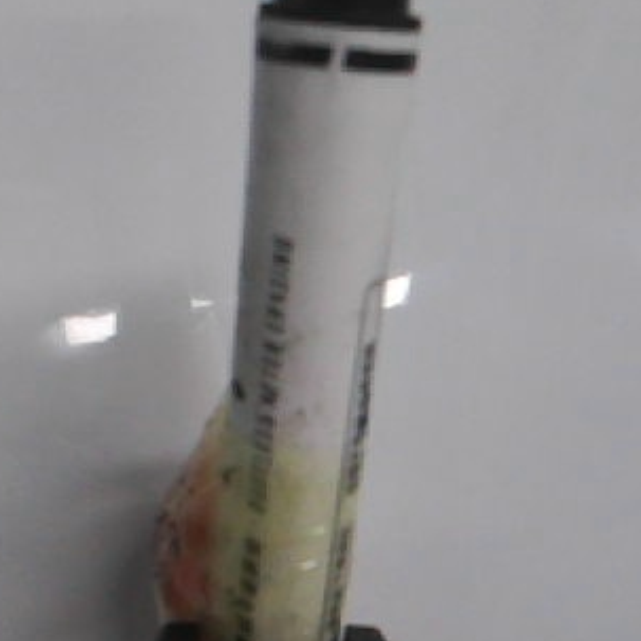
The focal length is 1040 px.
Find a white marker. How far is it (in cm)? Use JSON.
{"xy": [337, 30], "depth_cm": 8.3}
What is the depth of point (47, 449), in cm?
15.1
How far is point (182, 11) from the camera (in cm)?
14.5
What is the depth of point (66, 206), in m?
0.146
